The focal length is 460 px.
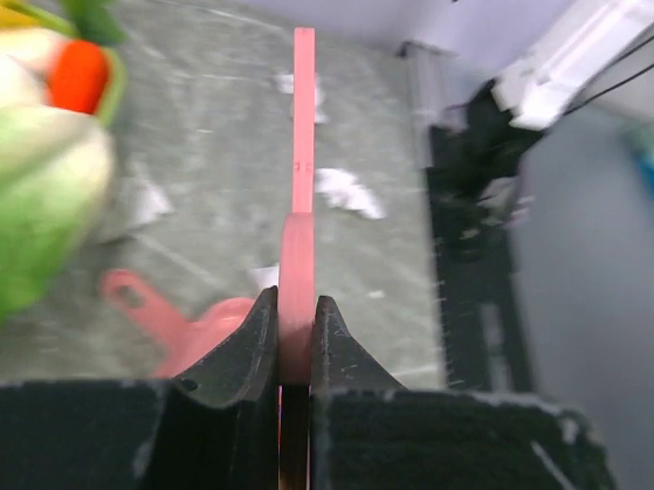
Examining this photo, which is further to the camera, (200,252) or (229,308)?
(200,252)

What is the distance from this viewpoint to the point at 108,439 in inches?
1.35

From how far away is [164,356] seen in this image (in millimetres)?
385

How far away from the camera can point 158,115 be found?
508 mm

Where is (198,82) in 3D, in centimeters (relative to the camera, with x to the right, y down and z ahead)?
(-15.6, -19.7, 55.4)

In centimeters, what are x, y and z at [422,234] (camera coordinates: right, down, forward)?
(11.7, -1.3, 55.9)

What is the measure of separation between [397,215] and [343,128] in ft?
0.464

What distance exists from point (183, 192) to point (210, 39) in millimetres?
251

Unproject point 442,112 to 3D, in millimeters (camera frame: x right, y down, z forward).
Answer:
(174, -199, 693)

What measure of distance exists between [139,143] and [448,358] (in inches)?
15.64

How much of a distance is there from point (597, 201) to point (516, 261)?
242 millimetres

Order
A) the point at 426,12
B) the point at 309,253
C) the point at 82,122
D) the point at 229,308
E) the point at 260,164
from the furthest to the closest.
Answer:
the point at 426,12 → the point at 260,164 → the point at 229,308 → the point at 82,122 → the point at 309,253

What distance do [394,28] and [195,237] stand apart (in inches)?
19.98

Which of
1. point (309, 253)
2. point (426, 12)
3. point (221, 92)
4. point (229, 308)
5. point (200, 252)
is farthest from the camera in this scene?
point (426, 12)

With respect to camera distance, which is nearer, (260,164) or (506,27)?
(260,164)

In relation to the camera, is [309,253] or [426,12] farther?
[426,12]

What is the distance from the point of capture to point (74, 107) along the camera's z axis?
37.8cm

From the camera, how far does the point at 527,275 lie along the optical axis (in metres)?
0.583

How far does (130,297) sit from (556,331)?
1.573ft

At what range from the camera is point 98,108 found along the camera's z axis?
395mm

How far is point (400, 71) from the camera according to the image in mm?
713

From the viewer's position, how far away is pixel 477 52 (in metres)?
0.774

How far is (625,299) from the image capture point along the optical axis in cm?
62.8
